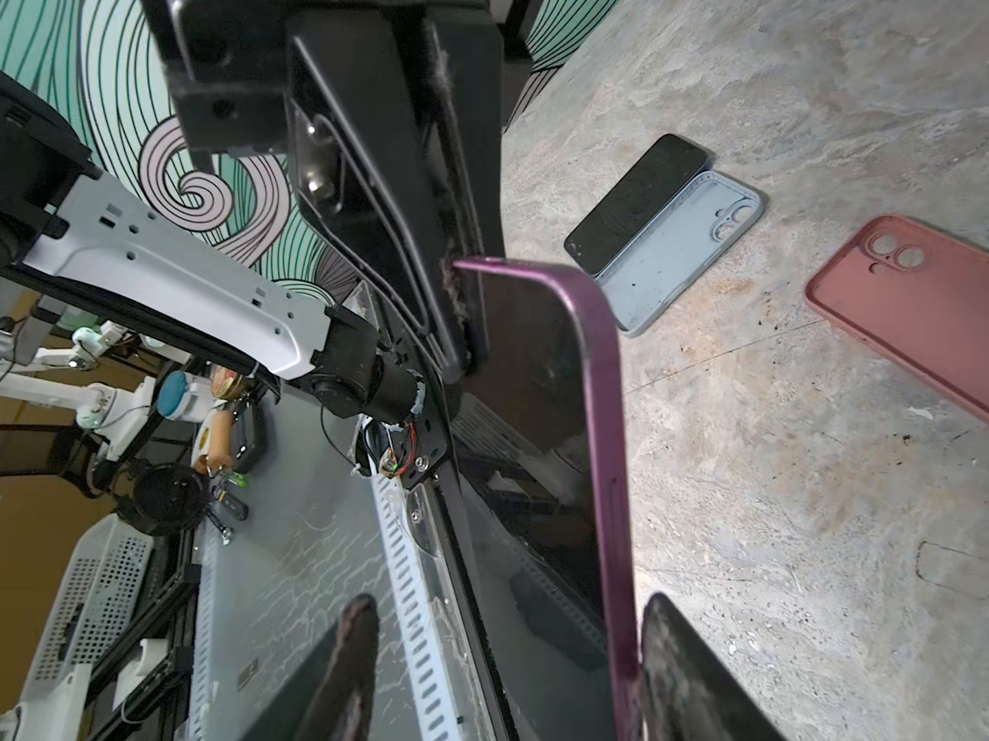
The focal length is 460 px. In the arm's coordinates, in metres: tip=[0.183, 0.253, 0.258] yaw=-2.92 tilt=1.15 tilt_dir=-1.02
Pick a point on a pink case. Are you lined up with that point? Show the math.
Pink case: at (968, 328)
Where the gripper would land, going straight down: (550, 626)
Offset right in the image ≈ 0.160 m
Offset up in the image ≈ 0.149 m
Image right, in the arm's axes = (cos(yaw), sin(yaw)) = (cos(-2.92), sin(-2.92)) = (-0.976, -0.220)
Image up, in the arm's axes = (-sin(yaw), cos(yaw)) = (0.220, -0.976)
Move = offset right · image right + offset up · image up = 0.160 · (-0.976, -0.220) + 0.149 · (0.220, -0.976) = (-0.123, -0.181) m
New position = tip + move = (0.183, 0.253) + (-0.123, -0.181) = (0.060, 0.072) m
Distance to move = √((-0.123)² + (-0.181)²) = 0.219 m
Lined up (within 0.02 m)? 0.219 ≥ 0.02, so no
